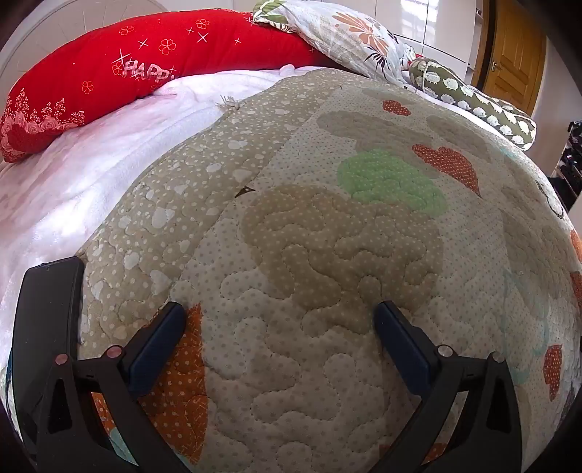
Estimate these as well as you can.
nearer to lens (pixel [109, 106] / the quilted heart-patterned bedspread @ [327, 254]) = the quilted heart-patterned bedspread @ [327, 254]
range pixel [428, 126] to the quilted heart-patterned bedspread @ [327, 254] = 27.6 centimeters
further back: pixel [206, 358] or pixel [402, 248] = pixel [402, 248]
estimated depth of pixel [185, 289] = 10.8 centimeters
